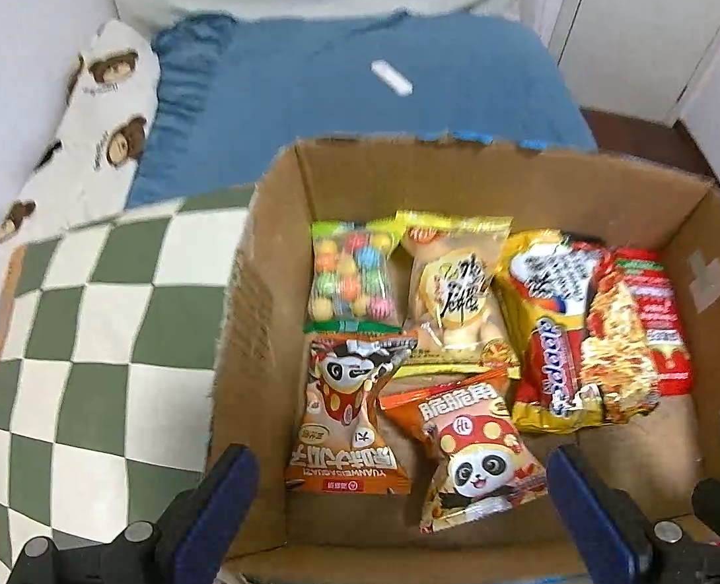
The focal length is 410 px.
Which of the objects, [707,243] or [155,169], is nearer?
[707,243]

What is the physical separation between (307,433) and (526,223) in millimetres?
225

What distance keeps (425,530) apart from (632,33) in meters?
1.941

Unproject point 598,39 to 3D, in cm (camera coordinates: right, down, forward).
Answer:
(95.9, -110.8, 125.8)

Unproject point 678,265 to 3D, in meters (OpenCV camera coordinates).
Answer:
(0.276, -0.031, 0.277)

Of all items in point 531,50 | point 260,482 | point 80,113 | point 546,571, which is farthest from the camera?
point 531,50

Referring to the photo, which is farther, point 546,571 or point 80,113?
point 80,113

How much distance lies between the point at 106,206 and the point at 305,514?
2.889 ft

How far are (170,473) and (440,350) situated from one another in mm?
211

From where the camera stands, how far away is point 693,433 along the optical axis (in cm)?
22.4

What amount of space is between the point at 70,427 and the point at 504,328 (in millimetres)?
357

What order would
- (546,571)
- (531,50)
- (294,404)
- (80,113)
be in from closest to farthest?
1. (546,571)
2. (294,404)
3. (80,113)
4. (531,50)

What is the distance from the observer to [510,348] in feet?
0.873

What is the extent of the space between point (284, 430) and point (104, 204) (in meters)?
0.851

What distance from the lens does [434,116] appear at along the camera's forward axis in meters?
0.911

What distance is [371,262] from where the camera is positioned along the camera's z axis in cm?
28.1

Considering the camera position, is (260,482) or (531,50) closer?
(260,482)

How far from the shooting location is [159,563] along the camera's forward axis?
2.42 inches

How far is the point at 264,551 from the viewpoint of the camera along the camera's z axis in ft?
0.602

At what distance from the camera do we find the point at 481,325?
0.885 ft

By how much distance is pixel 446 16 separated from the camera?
1137 mm

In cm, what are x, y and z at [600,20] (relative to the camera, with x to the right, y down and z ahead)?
(92.8, -115.0, 116.9)

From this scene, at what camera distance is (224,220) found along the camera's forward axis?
0.348 metres
